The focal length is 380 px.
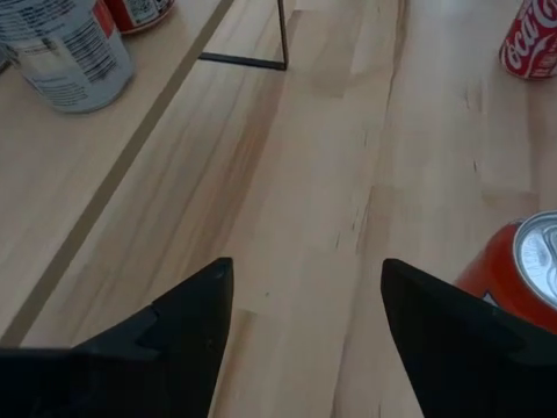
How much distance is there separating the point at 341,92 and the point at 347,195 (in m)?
0.13

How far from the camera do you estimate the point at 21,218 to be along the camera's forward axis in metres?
0.18

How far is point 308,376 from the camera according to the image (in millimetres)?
266

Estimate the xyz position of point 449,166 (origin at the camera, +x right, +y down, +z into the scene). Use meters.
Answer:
(0.159, -0.039, 0.348)

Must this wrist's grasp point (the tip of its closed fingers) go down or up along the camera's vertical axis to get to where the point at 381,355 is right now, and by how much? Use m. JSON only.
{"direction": "down", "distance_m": 0.086}

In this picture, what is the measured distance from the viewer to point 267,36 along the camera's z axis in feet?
1.54

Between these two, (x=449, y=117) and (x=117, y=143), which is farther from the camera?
(x=449, y=117)

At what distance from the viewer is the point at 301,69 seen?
43.4 cm

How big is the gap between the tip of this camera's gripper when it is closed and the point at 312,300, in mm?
194

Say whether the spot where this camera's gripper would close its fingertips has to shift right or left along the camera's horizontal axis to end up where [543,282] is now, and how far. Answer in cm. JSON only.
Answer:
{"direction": "right", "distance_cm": 11.0}

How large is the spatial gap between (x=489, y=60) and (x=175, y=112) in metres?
0.35

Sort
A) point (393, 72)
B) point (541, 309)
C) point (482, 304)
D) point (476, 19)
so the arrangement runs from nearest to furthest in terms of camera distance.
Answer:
1. point (482, 304)
2. point (541, 309)
3. point (393, 72)
4. point (476, 19)

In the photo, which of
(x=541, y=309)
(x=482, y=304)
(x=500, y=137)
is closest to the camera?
(x=482, y=304)

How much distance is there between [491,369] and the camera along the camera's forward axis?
0.200 feet

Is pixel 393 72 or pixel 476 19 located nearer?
pixel 393 72

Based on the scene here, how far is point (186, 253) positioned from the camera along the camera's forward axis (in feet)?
1.07

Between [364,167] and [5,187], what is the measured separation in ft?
0.91

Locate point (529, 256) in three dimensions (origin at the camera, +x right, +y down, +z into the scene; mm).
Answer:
(118, 22, 175)

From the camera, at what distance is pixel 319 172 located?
357 mm

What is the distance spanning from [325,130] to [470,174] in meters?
0.14

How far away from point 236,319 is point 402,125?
0.25 meters

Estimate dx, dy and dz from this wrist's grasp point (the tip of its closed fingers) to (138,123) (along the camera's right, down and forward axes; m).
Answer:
(-0.086, -0.067, 0.096)

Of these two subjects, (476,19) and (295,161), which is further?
(476,19)

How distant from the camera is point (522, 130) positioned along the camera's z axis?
36.2cm

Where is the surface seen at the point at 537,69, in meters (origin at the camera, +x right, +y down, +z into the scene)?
(0.266, -0.144, 0.384)

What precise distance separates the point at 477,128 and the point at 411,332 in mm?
342

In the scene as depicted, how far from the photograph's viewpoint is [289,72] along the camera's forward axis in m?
0.43
